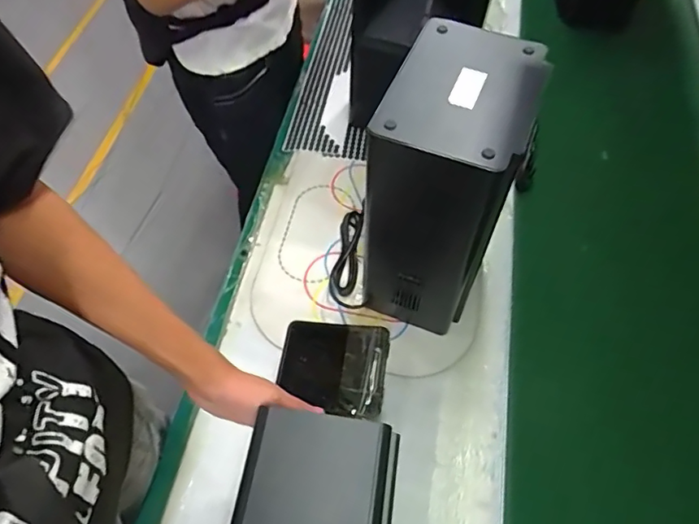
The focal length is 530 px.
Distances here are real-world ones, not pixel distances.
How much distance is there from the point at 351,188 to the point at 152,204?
4.600ft

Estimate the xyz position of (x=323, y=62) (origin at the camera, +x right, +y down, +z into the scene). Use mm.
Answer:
(-53, -399, 1059)

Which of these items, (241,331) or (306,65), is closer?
(241,331)

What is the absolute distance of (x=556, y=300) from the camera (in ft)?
3.534

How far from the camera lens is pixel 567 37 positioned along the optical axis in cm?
113.5

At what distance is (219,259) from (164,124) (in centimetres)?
54.2

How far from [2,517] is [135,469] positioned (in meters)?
0.231

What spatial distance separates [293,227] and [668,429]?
77.7cm

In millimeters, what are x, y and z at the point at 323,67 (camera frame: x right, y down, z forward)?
(-52, -383, 1044)

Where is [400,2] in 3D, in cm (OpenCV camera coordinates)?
(7.3, -37.4, 76.6)

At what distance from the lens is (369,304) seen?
764 mm

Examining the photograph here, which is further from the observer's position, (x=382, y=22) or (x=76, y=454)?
(x=382, y=22)

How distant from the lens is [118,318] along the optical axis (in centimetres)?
46.4

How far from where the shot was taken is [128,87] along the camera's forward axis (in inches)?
78.84

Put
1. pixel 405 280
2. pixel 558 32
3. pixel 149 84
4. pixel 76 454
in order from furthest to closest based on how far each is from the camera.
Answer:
pixel 149 84, pixel 558 32, pixel 405 280, pixel 76 454

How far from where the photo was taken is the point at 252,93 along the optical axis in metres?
1.022

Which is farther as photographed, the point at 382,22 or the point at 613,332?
the point at 613,332

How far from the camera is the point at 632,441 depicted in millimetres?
1026

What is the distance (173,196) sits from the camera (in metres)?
2.036

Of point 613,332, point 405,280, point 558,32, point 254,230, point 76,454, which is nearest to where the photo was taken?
point 76,454

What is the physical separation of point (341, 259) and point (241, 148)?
315 millimetres

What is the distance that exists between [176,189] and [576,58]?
146.6 centimetres

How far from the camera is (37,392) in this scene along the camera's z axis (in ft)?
1.240
